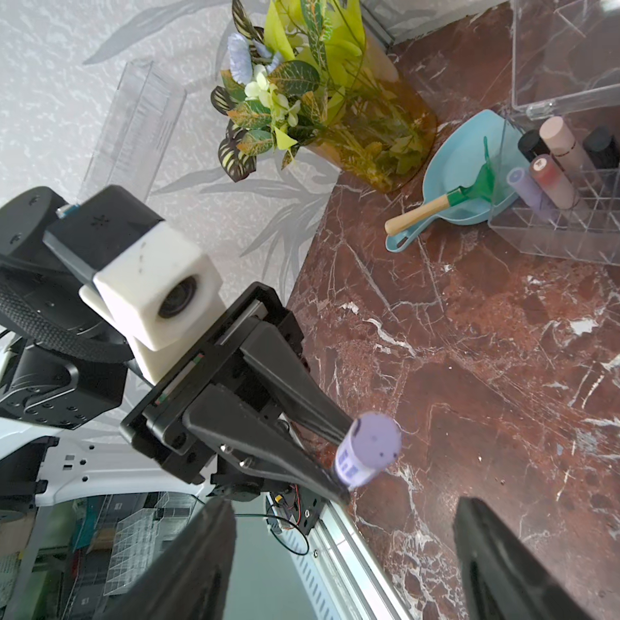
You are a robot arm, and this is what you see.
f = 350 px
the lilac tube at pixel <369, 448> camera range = 12.0cm
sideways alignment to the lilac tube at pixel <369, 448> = right by 0.9cm
